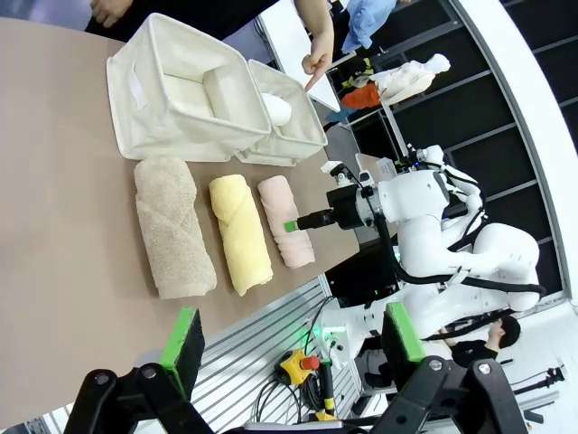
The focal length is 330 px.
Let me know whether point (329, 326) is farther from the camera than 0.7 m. yes
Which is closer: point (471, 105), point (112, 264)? point (112, 264)
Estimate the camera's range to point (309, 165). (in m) 1.077 m
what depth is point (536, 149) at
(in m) 3.273 m
